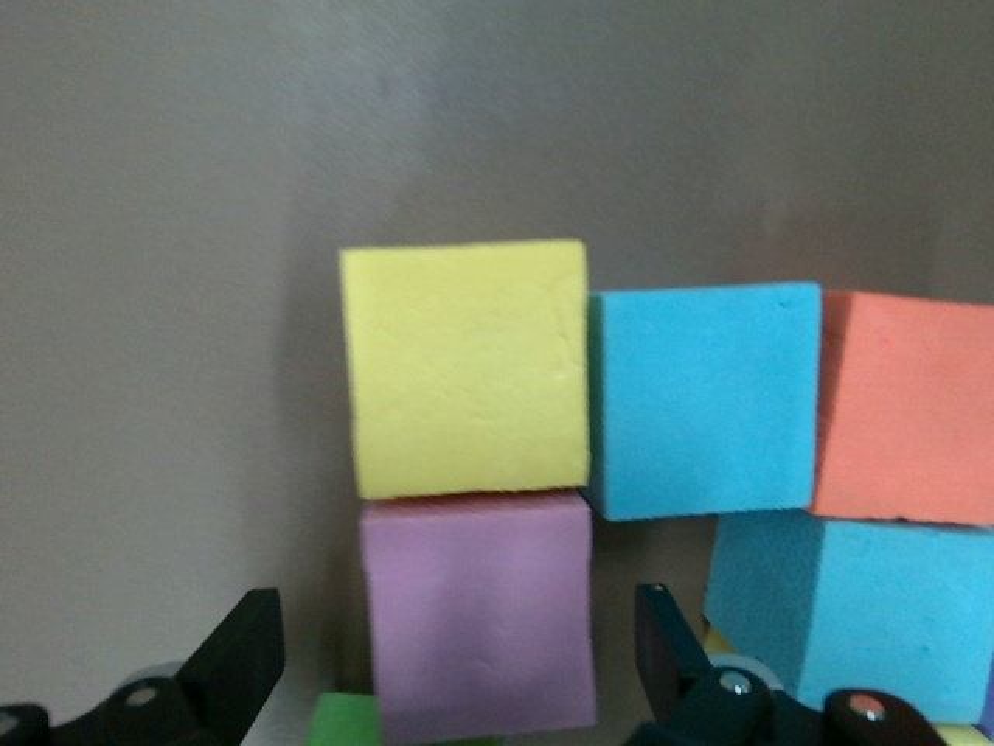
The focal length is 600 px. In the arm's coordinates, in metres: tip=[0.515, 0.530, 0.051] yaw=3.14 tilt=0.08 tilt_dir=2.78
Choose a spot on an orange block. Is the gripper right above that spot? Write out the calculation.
Orange block: at (906, 400)
Spot straight below the gripper: (461, 594)
Offset right in the image ~ 0.121 m
Offset up in the image ~ 0.051 m
Image right, in the arm's axes = (cos(yaw), sin(yaw)) = (cos(3.14), sin(3.14)) = (-1.000, 0.002)
Image up, in the arm's axes = (-sin(yaw), cos(yaw)) = (-0.002, -1.000)
Move = offset right * image right + offset up * image up = 0.121 * (-1.000, 0.002) + 0.051 * (-0.002, -1.000) = (-0.121, -0.051) m
New position = tip + move = (0.515, 0.530) + (-0.121, -0.051) = (0.394, 0.479) m
Length of the move = sqrt((-0.121)**2 + (-0.051)**2) = 0.131 m
Lined up (within 0.02 m)? 0.131 >= 0.02, so no
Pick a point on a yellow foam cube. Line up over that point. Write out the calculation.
Yellow foam cube: at (468, 334)
Spot straight below the gripper: (461, 594)
Offset right in the image ~ 0.004 m
Offset up in the image ~ 0.072 m
Image right, in the arm's axes = (cos(yaw), sin(yaw)) = (cos(3.14), sin(3.14)) = (-1.000, 0.002)
Image up, in the arm's axes = (-sin(yaw), cos(yaw)) = (-0.002, -1.000)
Move = offset right * image right + offset up * image up = 0.004 * (-1.000, 0.002) + 0.072 * (-0.002, -1.000) = (-0.004, -0.072) m
New position = tip + move = (0.515, 0.530) + (-0.004, -0.072) = (0.511, 0.458) m
Length of the move = sqrt((-0.004)**2 + (-0.072)**2) = 0.072 m
Lined up to begin with (within 0.02 m)? 0.072 >= 0.02, so no
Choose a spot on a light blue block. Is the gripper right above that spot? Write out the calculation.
Light blue block: at (702, 372)
Spot straight below the gripper: (461, 594)
Offset right in the image ~ 0.063 m
Offset up in the image ~ 0.061 m
Image right, in the arm's axes = (cos(yaw), sin(yaw)) = (cos(3.14), sin(3.14)) = (-1.000, 0.002)
Image up, in the arm's axes = (-sin(yaw), cos(yaw)) = (-0.002, -1.000)
Move = offset right * image right + offset up * image up = 0.063 * (-1.000, 0.002) + 0.061 * (-0.002, -1.000) = (-0.063, -0.061) m
New position = tip + move = (0.515, 0.530) + (-0.063, -0.061) = (0.452, 0.469) m
Length of the move = sqrt((-0.063)**2 + (-0.061)**2) = 0.088 m
Lined up (within 0.02 m)? 0.088 >= 0.02, so no
